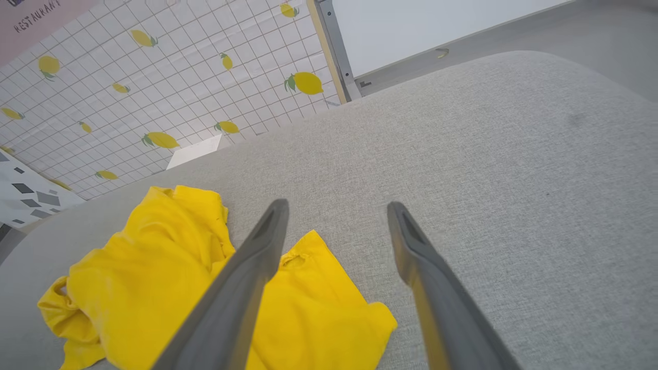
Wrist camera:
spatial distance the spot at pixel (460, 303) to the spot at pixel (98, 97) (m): 1.132
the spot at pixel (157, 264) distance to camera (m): 0.215
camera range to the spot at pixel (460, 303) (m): 0.063
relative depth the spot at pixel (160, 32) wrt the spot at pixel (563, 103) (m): 0.434
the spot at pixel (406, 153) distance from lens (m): 0.278
